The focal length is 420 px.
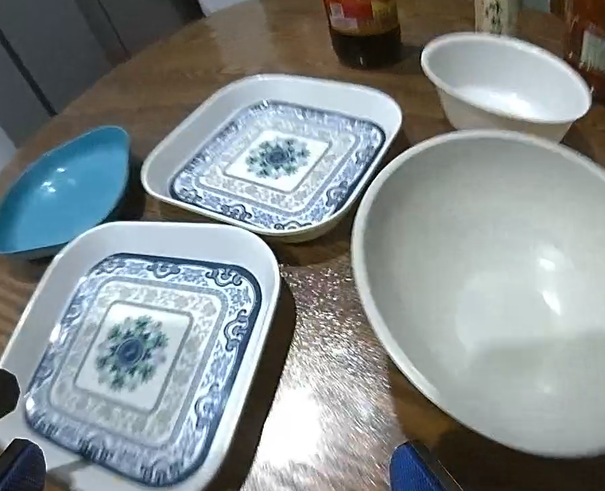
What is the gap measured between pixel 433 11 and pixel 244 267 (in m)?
0.41

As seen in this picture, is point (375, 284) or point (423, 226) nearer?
point (375, 284)

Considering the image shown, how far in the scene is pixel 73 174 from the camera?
0.31 meters

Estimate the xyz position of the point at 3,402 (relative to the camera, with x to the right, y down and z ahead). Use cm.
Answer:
(-11.3, 5.7, 12.0)

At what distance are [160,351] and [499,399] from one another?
0.524 ft

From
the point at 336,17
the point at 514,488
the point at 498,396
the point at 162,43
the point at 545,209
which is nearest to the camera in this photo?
the point at 514,488

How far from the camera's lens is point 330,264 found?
0.21 m

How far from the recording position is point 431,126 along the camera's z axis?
27.6 cm

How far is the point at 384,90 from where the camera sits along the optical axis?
0.31m

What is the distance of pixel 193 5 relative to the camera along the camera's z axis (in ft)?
4.12

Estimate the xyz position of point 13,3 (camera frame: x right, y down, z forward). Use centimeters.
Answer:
(-77.2, -77.8, 85.7)

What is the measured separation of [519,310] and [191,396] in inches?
6.23

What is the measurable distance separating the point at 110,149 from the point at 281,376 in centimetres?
23.5

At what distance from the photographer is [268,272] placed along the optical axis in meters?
0.20

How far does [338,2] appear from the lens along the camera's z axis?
29.4cm

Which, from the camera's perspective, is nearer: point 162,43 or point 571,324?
point 571,324

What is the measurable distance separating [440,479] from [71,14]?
1239mm

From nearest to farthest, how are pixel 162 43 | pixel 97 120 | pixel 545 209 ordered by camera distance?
pixel 545 209 < pixel 97 120 < pixel 162 43

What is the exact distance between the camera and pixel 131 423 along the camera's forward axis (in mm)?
166

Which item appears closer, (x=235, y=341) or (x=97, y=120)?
(x=235, y=341)

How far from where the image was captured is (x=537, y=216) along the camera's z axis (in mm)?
181

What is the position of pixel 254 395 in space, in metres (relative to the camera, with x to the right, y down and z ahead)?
(-0.020, 0.066, 0.173)

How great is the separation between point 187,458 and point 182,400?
28 mm
